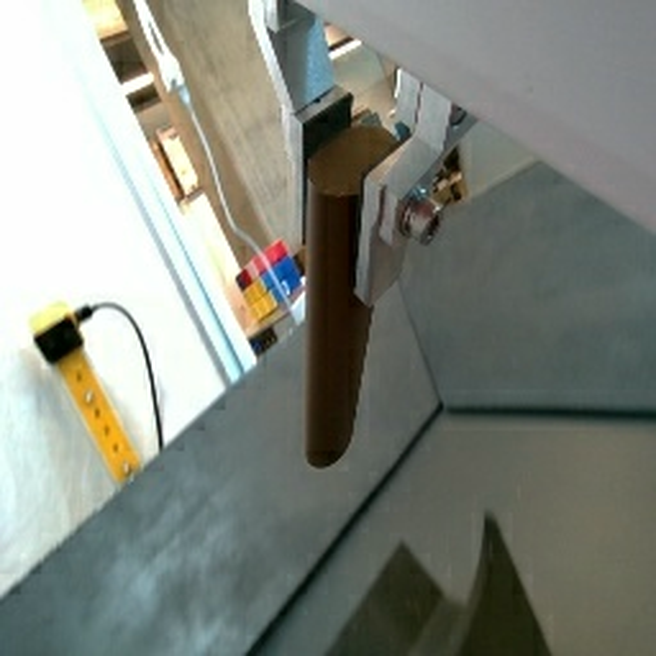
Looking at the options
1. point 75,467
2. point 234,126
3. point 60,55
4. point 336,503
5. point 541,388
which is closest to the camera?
point 541,388

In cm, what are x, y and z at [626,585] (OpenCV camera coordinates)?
(17.3, 10.8, 22.5)

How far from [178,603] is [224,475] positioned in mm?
106

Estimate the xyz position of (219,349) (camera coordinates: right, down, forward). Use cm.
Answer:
(-14.7, 2.1, 58.3)

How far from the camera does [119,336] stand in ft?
1.796

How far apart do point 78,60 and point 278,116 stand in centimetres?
297.3

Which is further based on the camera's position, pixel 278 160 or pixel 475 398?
pixel 278 160

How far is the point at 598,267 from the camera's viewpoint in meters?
0.349

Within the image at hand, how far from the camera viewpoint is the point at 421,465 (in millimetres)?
434

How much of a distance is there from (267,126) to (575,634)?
341.6 centimetres

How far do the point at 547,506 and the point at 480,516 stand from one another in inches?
2.03

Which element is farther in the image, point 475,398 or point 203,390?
point 203,390

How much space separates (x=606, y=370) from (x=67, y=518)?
0.594m

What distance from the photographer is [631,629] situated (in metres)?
0.208

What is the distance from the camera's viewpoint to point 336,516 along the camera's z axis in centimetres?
42.3

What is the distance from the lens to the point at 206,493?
44.0cm

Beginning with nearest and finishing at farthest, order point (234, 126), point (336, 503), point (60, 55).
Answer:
1. point (336, 503)
2. point (60, 55)
3. point (234, 126)

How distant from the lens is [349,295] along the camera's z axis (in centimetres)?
14.4

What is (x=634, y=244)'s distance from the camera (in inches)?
12.86

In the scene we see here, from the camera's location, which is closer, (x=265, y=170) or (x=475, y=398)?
(x=475, y=398)

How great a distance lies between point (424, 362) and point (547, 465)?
22.2cm

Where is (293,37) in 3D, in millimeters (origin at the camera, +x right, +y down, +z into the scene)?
(-8, -62, 112)

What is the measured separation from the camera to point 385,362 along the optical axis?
1.756ft
